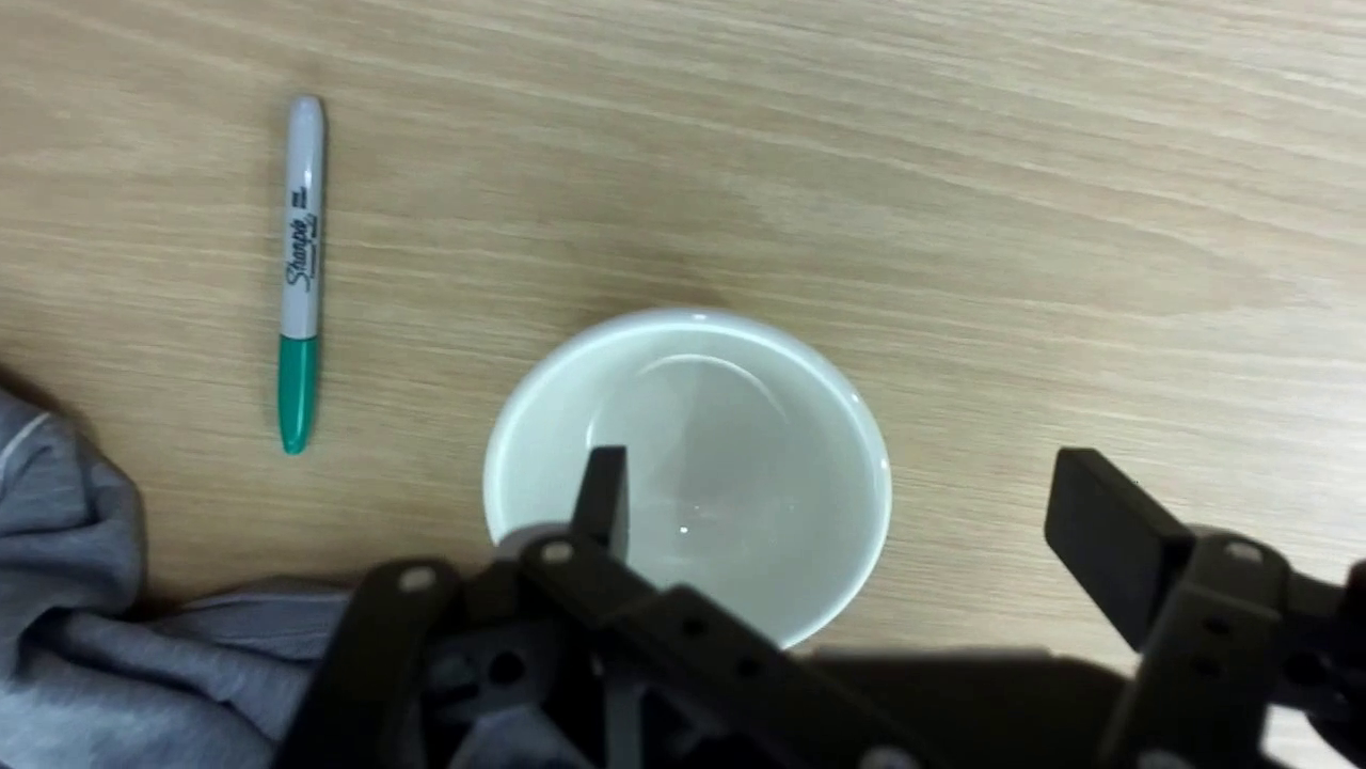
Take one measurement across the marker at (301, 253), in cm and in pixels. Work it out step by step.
Actual size ~ 13.5 cm
Edges: (294, 453), (308, 97)
Size in the image = sqrt((308 - 294)**2 + (453 - 97)**2) = 356 px
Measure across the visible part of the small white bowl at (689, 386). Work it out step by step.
Actual size ~ 13.1 cm
Edges: (515, 391), (887, 526)
Size in the image = sqrt((887 - 515)**2 + (526 - 391)**2) = 396 px
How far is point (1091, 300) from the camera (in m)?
0.286
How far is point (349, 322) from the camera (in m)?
0.299
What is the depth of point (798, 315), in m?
0.292
